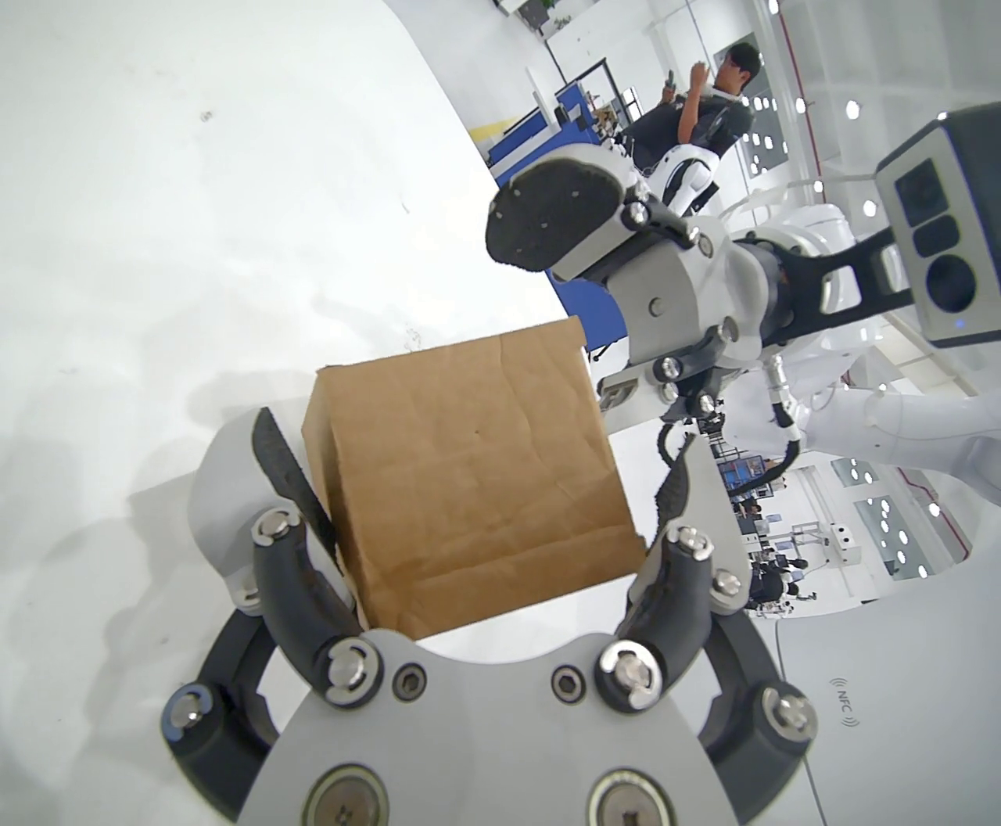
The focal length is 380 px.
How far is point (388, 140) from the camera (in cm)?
33.2
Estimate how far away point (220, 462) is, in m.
0.077
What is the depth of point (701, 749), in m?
0.048
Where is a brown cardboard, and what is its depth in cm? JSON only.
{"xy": [467, 483], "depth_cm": 10.4}
